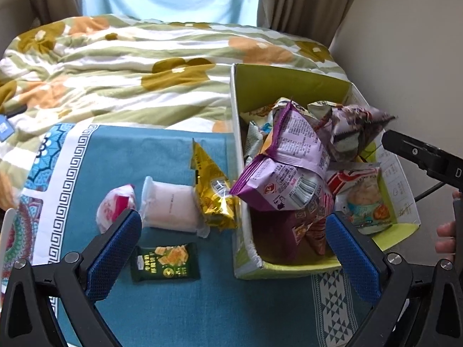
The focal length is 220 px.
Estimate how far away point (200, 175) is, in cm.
27.1
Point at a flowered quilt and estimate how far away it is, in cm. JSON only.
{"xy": [107, 69], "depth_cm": 79.9}
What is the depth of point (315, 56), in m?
1.08
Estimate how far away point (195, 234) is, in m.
0.31
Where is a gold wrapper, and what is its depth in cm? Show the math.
Position in the image: (212, 184)
Edge pixels: (203, 148), (224, 228)
Apparent span = sqrt((224 - 203)^2 + (228 - 148)^2) = 83 px
True span: about 10.7 cm
Depth = focal length * true span / apparent span = 220 * 10.7 / 83 = 28.4 cm
